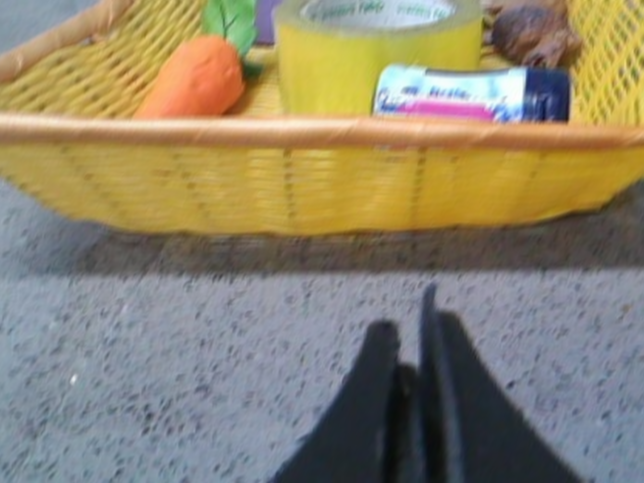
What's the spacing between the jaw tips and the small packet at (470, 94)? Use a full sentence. Measured at the fingertips, my distance to the small packet at (470, 94) is 195 millimetres.
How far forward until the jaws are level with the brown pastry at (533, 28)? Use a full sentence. Along the tool axis, the brown pastry at (533, 28) sits beyond the tool tip by 338 millimetres.
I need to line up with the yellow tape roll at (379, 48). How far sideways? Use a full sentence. Seen from the wrist camera, the yellow tape roll at (379, 48) is offset from the fingertips by 15 millimetres left.
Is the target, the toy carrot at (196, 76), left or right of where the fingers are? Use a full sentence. Relative to the end effector, the toy carrot at (196, 76) falls on the left.
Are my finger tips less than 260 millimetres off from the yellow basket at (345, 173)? Yes.
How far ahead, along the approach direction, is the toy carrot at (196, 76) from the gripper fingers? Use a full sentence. The forward offset of the toy carrot at (196, 76) from the gripper's fingertips along the tool axis is 273 millimetres.
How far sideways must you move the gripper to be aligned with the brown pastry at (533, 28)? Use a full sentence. Taken left-right from the claw, the brown pastry at (533, 28) is located 70 millimetres right.
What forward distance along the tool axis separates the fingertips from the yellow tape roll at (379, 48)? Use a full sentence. Only counting the approach direction, the yellow tape roll at (379, 48) is forward of the fingertip plane by 254 millimetres.
